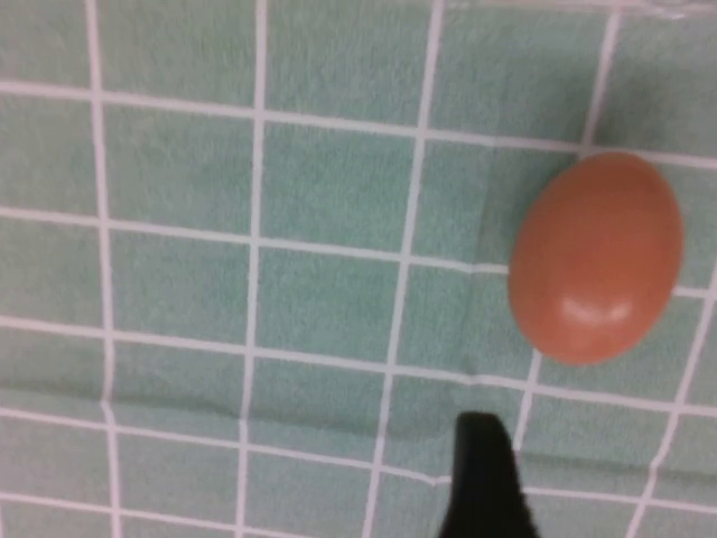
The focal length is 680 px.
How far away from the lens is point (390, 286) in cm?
22.0

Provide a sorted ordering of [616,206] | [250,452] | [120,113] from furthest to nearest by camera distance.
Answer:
1. [250,452]
2. [120,113]
3. [616,206]

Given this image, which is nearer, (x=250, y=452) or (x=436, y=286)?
(x=436, y=286)

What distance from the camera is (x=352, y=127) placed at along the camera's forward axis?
0.201 meters

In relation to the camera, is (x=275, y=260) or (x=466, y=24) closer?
(x=466, y=24)

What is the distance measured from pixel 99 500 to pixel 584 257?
7.90 inches

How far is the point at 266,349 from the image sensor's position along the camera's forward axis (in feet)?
0.762

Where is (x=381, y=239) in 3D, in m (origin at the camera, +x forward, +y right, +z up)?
(0.214, 0.008, 0.014)

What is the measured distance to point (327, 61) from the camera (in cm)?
19.4

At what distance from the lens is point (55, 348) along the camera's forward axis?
9.29 inches

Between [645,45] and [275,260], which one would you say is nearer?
[645,45]

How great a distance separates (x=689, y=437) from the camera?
0.236 meters

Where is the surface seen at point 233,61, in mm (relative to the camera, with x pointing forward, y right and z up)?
(196, -35, 64)

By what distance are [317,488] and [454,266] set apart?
10.1 cm

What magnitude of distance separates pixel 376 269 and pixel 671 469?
5.02 inches

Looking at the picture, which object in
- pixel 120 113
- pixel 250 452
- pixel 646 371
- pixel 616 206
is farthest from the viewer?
pixel 250 452

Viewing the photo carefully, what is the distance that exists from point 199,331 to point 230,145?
0.065 m

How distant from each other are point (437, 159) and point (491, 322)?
57 millimetres

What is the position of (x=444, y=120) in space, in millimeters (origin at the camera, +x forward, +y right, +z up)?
(199, 26, 48)

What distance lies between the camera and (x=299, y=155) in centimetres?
20.5

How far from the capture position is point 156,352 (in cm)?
23.5

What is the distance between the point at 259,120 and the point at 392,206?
0.156ft

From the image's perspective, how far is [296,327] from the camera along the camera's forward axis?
228mm
